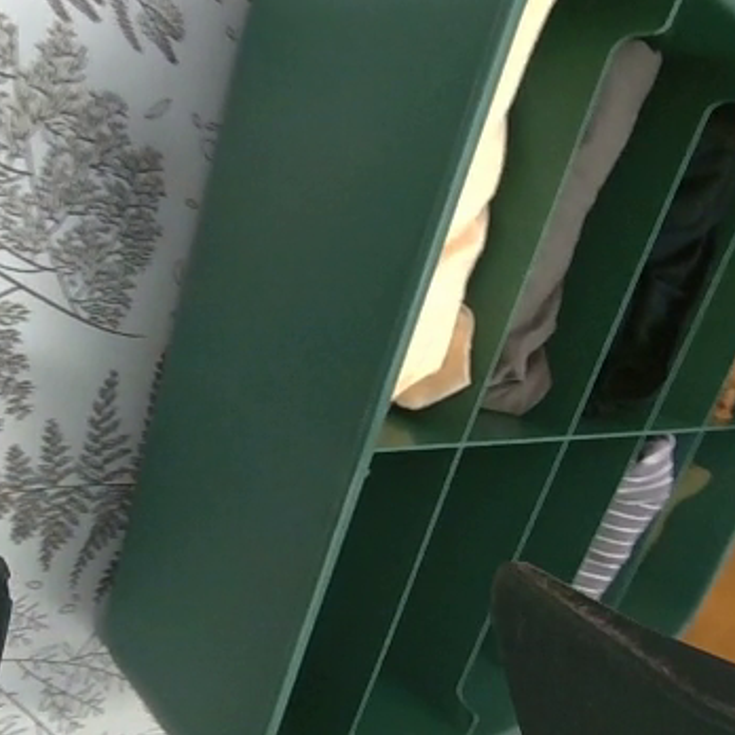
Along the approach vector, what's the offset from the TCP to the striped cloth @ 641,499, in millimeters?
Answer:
About 125 mm along the axis.
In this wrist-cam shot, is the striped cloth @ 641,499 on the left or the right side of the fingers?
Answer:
right
